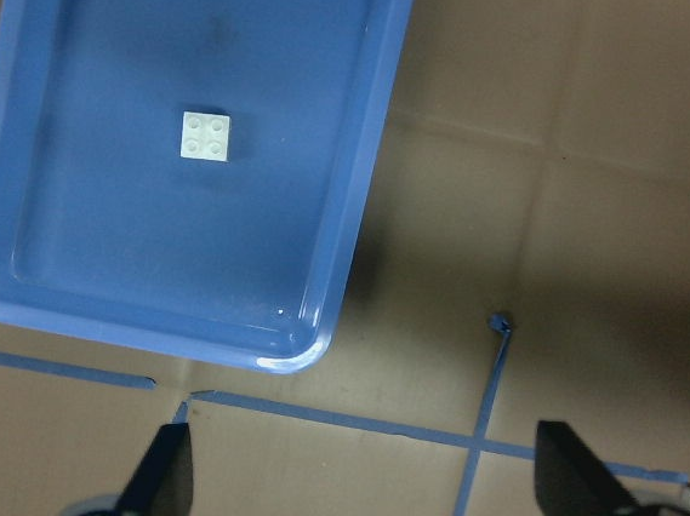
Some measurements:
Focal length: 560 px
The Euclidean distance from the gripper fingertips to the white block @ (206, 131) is 28.2 centimeters.
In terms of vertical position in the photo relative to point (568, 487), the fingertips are further up.
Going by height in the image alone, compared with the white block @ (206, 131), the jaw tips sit lower.
